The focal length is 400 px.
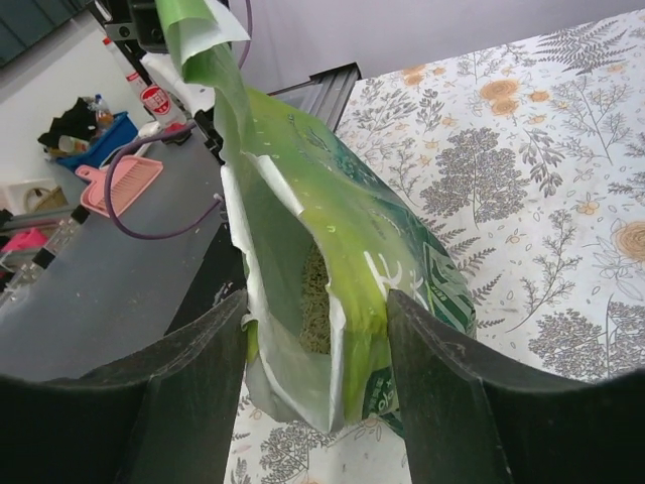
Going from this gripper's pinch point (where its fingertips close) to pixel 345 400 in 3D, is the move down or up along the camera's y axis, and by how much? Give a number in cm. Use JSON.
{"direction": "down", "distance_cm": 3.1}

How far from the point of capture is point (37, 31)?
2.04 metres

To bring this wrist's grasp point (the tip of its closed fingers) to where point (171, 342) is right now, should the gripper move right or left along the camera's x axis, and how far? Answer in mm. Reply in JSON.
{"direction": "left", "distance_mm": 34}

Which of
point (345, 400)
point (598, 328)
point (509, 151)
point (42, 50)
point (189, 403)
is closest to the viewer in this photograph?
point (189, 403)

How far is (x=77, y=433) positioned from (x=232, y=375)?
0.231 ft

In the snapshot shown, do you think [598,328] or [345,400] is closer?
[345,400]

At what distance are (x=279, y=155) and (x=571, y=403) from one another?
0.453ft

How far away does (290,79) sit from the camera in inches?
29.99

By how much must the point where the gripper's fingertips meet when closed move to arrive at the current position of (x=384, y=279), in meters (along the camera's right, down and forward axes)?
(0.025, -0.006, 0.003)

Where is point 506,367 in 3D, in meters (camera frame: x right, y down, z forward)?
(0.036, 0.024, 0.077)

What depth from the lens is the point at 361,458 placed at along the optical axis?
0.29 m

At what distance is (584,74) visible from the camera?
45.9cm

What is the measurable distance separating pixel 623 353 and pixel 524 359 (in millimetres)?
61

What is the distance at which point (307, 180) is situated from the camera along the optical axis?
6.37 inches

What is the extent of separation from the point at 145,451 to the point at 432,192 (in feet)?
1.34

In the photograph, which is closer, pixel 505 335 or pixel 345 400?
pixel 345 400

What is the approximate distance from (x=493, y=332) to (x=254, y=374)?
0.24 metres

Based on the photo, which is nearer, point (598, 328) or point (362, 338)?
point (362, 338)

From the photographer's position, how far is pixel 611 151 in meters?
0.37

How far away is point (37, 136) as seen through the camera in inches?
79.91

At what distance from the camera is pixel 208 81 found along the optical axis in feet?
0.44

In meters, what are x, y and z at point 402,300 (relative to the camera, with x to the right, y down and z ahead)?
(0.026, 0.018, 0.130)

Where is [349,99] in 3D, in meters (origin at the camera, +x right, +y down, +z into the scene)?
(0.043, -0.241, 0.647)

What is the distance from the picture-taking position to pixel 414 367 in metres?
0.10

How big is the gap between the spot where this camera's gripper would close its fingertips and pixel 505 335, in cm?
21.4

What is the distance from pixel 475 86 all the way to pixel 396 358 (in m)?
0.51

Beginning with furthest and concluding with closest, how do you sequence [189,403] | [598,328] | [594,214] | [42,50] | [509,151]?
1. [42,50]
2. [509,151]
3. [594,214]
4. [598,328]
5. [189,403]
